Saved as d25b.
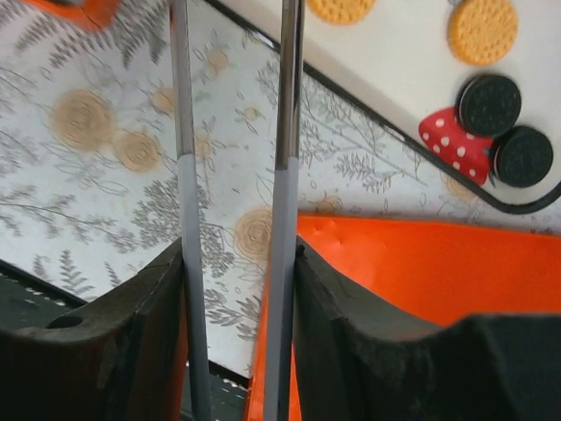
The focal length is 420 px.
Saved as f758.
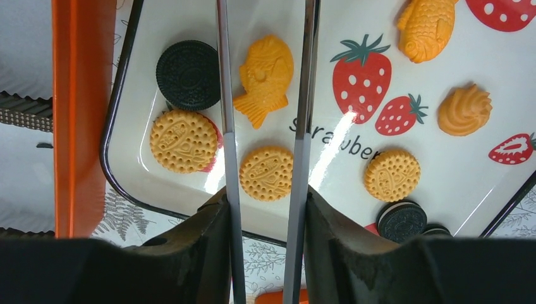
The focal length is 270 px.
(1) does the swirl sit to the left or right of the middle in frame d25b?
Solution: left
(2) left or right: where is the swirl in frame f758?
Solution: right
